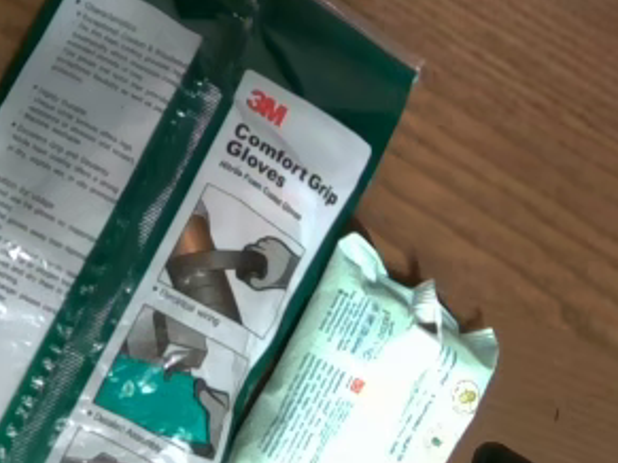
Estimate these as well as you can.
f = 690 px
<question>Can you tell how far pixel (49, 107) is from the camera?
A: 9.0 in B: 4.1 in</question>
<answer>A</answer>
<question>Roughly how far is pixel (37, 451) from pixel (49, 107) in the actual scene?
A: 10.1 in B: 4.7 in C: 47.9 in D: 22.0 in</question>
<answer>B</answer>
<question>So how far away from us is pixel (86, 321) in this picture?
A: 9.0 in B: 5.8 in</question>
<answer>A</answer>
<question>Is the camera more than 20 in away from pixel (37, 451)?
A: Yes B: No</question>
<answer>B</answer>
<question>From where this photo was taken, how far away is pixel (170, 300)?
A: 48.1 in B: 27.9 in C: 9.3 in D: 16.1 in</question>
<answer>C</answer>
